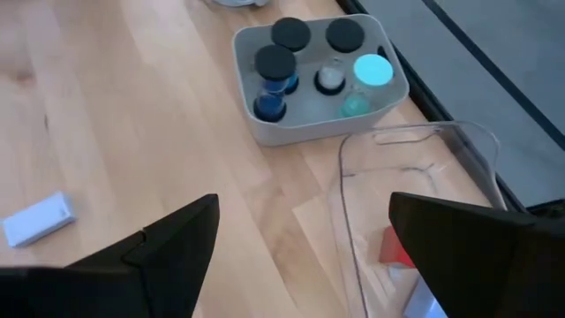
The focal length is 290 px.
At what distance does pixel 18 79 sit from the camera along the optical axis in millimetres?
399

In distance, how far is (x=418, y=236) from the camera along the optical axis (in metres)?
0.090

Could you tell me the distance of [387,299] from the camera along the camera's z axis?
32.5 cm

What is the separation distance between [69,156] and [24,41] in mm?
214

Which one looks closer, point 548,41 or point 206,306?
point 206,306

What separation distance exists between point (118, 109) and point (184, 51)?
130 millimetres

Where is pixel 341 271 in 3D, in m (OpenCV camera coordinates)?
(0.070, 0.131, 0.334)

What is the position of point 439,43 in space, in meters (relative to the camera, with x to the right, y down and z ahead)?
(0.872, -0.637, 1.578)

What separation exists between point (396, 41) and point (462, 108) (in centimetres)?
49.4

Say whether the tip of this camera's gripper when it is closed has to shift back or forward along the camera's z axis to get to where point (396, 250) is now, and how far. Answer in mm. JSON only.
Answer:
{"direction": "forward", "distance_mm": 195}

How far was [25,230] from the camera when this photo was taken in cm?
31.2

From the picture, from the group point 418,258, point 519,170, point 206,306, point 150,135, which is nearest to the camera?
point 418,258

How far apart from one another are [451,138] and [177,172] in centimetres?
37.6

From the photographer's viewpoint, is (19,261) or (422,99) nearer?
(19,261)

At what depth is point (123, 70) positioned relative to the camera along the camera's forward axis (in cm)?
41.7

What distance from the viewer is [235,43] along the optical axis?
1.134 ft

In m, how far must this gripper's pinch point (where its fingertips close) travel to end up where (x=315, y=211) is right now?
0.256

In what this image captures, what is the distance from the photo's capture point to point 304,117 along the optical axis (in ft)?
1.327

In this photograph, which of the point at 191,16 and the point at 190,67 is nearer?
the point at 190,67

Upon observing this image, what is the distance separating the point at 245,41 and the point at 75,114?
250 millimetres

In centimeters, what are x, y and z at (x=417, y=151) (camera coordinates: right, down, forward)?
(18.8, -1.1, 39.8)

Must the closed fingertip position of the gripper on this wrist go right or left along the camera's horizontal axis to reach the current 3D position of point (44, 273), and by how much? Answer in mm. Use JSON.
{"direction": "left", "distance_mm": 42}

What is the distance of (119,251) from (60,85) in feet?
1.481

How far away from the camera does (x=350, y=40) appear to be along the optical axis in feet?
1.085

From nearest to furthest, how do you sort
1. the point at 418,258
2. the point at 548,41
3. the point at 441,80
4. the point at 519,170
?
1. the point at 418,258
2. the point at 519,170
3. the point at 441,80
4. the point at 548,41

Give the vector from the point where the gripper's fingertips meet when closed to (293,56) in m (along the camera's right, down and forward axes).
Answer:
(0.003, -0.131, 0.207)

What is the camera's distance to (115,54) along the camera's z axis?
42.6 cm
